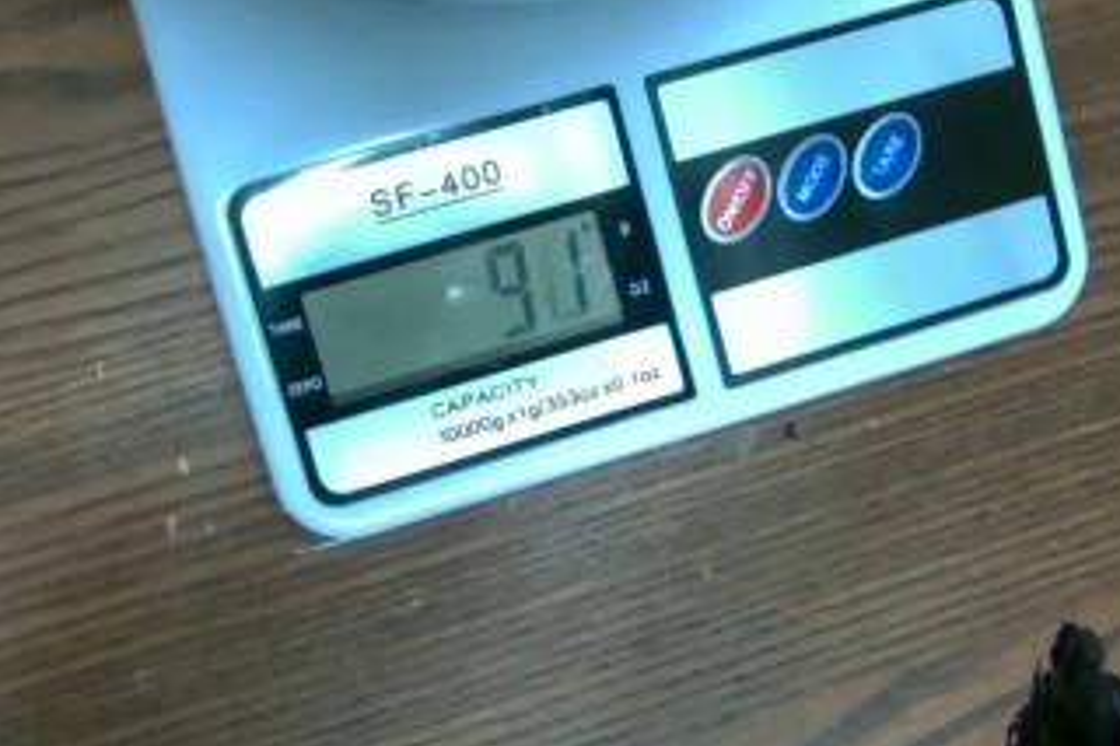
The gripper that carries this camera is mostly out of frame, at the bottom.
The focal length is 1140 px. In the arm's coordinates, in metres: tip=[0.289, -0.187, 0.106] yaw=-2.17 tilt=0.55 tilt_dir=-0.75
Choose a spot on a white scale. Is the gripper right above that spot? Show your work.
White scale: at (624, 197)
Spot straight below the gripper: (435, 553)
Offset right in the image ~ 0.031 m
Offset up in the image ~ 0.063 m
Image right, in the arm's axes = (cos(yaw), sin(yaw)) = (cos(-2.17), sin(-2.17)) = (-0.564, -0.826)
Image up, in the arm's axes = (-sin(yaw), cos(yaw)) = (0.826, -0.564)
Move = offset right * image right + offset up * image up = 0.031 * (-0.564, -0.826) + 0.063 * (0.826, -0.564) = (0.035, -0.061) m
New position = tip + move = (0.289, -0.187) + (0.035, -0.061) = (0.324, -0.248) m
Length of the move = sqrt(0.035**2 + (-0.061)**2) = 0.070 m
Lined up (within 0.02 m)? 0.070 >= 0.02, so no
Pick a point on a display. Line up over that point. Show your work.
Display: at (502, 295)
Spot straight below the gripper: (435, 553)
Offset right in the image ~ 0.010 m
Offset up in the image ~ 0.046 m
Image right, in the arm's axes = (cos(yaw), sin(yaw)) = (cos(-2.17), sin(-2.17)) = (-0.564, -0.826)
Image up, in the arm's axes = (-sin(yaw), cos(yaw)) = (0.826, -0.564)
Move = offset right * image right + offset up * image up = 0.010 * (-0.564, -0.826) + 0.046 * (0.826, -0.564) = (0.032, -0.034) m
New position = tip + move = (0.289, -0.187) + (0.032, -0.034) = (0.321, -0.221) m
Length of the move = sqrt(0.032**2 + (-0.034)**2) = 0.047 m
Lined up before moving (within 0.02 m)? 0.047 >= 0.02, so no
